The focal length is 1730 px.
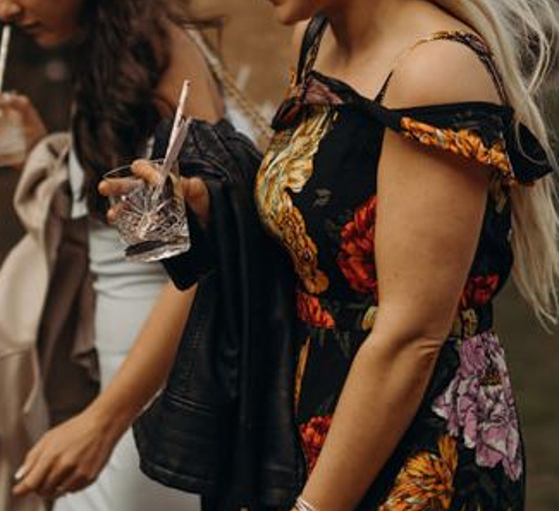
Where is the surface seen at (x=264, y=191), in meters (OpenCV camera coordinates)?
(-0.02, -0.09, 2.44)

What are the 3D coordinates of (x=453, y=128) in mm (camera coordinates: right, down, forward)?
(224, -164, 2227)

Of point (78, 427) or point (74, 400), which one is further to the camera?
point (74, 400)

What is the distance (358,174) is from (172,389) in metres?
0.45

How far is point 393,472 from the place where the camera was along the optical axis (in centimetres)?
232

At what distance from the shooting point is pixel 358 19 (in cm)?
240

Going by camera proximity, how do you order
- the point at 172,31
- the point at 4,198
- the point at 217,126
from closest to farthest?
the point at 217,126 → the point at 172,31 → the point at 4,198

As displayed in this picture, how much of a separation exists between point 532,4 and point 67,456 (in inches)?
39.7

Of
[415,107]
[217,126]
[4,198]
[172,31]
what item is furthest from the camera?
[4,198]

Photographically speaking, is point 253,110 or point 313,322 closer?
point 313,322

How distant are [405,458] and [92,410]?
66cm

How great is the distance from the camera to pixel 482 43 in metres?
2.34

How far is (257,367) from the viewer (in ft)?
8.13

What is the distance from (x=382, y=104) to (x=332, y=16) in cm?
21

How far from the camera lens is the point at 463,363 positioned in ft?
7.73

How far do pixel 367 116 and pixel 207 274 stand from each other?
363 mm

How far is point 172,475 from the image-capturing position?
8.23 ft

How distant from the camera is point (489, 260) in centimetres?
239

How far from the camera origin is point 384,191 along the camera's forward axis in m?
2.25

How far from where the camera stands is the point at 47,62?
30.7 ft

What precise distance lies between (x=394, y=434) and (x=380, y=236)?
0.85 ft

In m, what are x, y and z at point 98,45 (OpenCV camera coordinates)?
(-0.33, -0.38, 3.10)

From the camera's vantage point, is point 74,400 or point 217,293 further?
point 74,400
